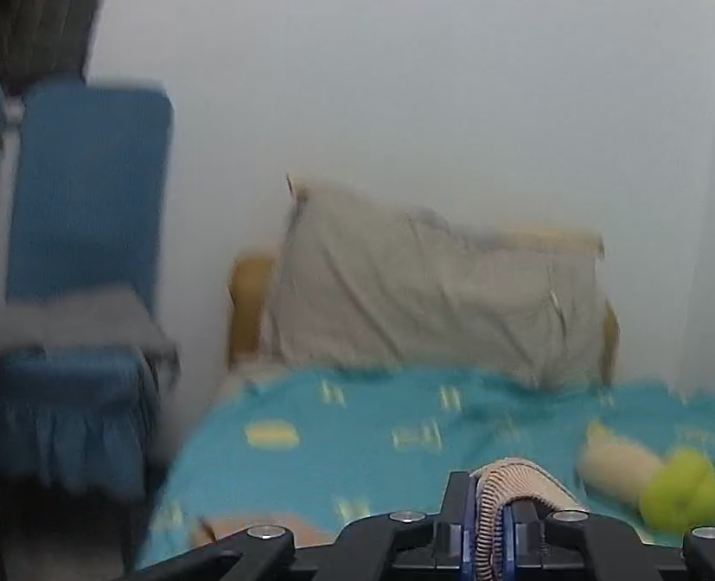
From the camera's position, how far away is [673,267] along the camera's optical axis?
1.487 meters

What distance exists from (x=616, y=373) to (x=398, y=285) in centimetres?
66.9

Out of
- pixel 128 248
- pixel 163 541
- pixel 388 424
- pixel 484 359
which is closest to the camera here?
pixel 163 541

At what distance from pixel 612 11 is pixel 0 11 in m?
1.573

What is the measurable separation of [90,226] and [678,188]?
4.613 ft

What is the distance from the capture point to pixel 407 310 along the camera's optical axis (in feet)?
3.978

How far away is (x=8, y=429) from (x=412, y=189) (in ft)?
3.180

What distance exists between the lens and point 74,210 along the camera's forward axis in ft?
4.367

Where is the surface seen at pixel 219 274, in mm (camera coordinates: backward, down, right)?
(-1424, -37, -312)

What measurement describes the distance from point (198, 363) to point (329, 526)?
34.58 inches

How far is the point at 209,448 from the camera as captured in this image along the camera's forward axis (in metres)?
0.811

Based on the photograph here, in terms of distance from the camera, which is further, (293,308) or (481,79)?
(481,79)

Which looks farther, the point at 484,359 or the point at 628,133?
the point at 628,133

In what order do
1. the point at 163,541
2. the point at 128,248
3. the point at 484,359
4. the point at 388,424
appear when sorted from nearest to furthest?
1. the point at 163,541
2. the point at 388,424
3. the point at 484,359
4. the point at 128,248

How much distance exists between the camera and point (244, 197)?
1407 mm

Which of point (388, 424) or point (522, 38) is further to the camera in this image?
point (522, 38)

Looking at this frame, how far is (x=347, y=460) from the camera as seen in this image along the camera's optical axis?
0.795 metres

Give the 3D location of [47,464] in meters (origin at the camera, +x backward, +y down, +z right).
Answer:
(-1.022, 0.292, -0.565)

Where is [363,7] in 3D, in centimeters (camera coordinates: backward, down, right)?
(-137.1, -64.3, -0.8)

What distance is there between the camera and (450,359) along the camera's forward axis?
120.5 centimetres

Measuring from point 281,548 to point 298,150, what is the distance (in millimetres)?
1360

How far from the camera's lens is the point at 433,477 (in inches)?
29.98

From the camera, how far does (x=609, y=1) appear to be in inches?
54.75
